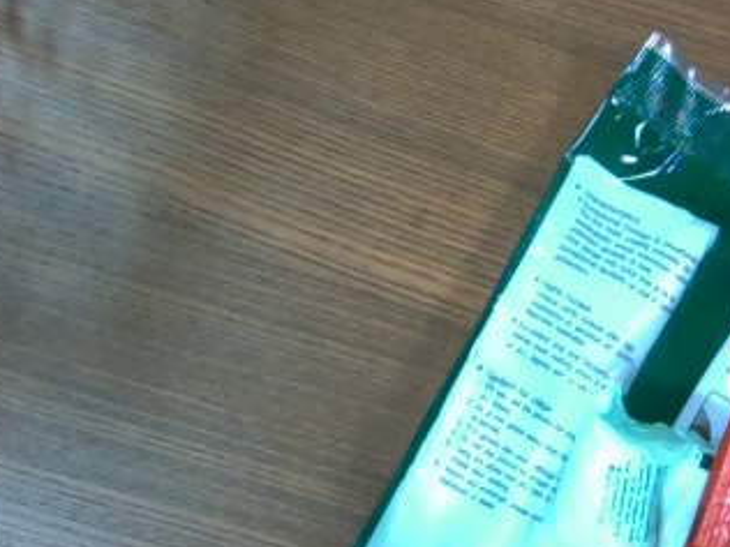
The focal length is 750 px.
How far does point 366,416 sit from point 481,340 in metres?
0.047

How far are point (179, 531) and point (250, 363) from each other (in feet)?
0.194

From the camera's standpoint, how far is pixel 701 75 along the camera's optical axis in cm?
25.8

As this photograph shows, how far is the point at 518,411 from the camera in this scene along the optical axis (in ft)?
0.762

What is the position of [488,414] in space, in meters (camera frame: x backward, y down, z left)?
(-0.233, 0.043, -0.038)

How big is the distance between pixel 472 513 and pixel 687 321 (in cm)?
9.1

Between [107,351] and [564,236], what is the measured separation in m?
0.155

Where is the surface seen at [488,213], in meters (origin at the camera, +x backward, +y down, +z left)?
(-0.255, -0.021, -0.042)

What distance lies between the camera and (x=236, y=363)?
0.252m

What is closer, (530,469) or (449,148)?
(530,469)

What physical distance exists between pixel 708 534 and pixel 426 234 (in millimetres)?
123

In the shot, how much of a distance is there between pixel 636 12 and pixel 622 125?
0.154ft

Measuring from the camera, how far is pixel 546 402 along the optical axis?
233 millimetres

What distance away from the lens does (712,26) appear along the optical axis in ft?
0.850

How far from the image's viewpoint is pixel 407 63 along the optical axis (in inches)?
10.16

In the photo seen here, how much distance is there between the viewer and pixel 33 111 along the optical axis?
25.7 cm

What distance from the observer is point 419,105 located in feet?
0.844

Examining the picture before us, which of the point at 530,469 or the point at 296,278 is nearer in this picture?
the point at 530,469

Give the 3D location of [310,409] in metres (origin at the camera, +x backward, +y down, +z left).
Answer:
(-0.251, 0.045, 0.018)

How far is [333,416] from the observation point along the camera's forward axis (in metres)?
0.251

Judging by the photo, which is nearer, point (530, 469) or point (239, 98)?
point (530, 469)
